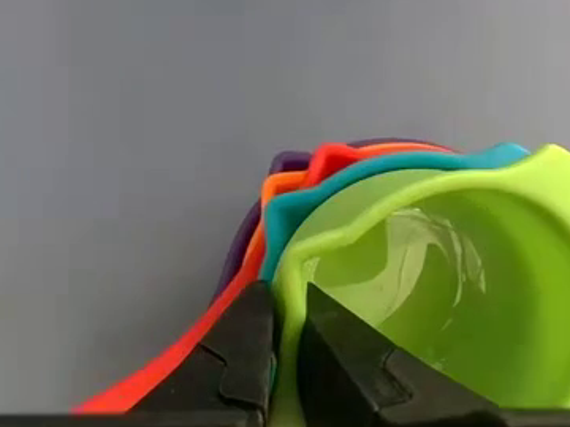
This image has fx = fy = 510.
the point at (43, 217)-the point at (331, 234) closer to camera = the point at (331, 234)
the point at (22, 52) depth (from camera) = 175 millimetres
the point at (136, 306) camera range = 163 millimetres
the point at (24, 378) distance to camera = 156 millimetres
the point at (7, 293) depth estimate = 160 millimetres
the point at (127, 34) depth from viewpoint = 179 millimetres
